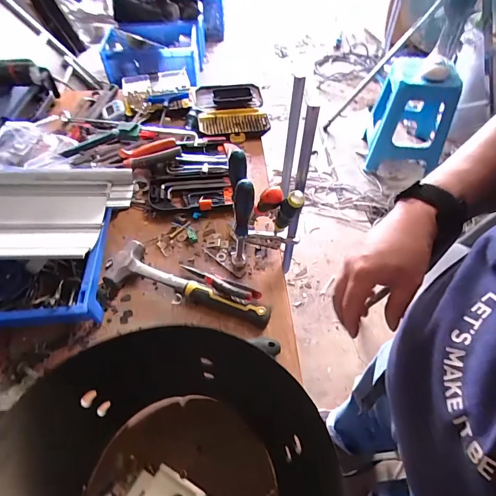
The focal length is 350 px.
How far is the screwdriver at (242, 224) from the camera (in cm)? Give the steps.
Edges: (242, 179), (242, 259)
Actual size across the view ≈ 13.9 cm
Apparent size = 259 - 179 = 80 px
Distance from the camera = focal length * actual size / apparent size = 350 * 13.9 / 80 = 60.8 cm
